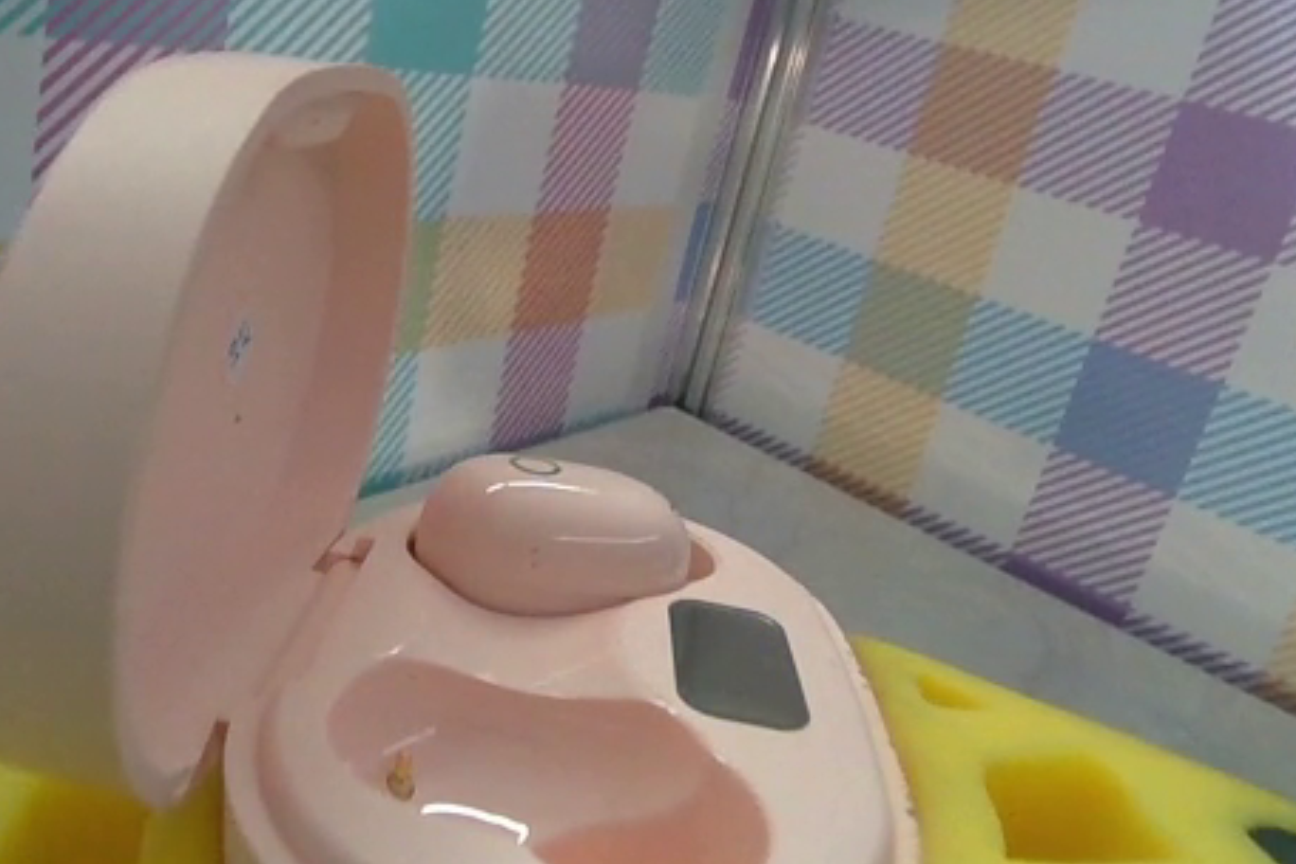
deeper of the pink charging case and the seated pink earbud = The seated pink earbud.
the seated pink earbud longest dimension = 21 mm.
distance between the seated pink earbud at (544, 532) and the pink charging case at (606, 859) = 26 mm.
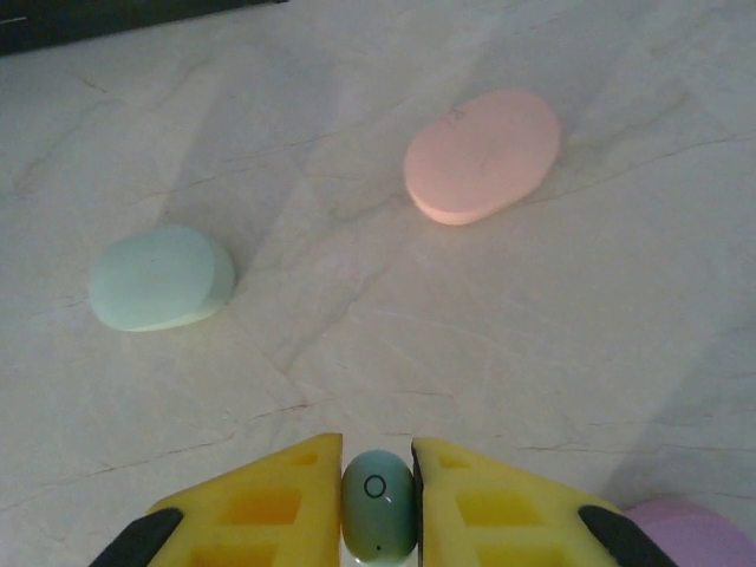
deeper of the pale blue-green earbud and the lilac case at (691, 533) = The lilac case.
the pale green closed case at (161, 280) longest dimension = 62 mm.
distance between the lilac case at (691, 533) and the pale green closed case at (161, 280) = 208 mm.
